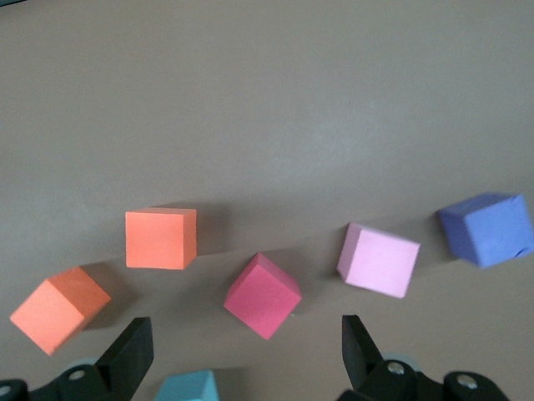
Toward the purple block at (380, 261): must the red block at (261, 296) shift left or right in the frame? right
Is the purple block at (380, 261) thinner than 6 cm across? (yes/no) no
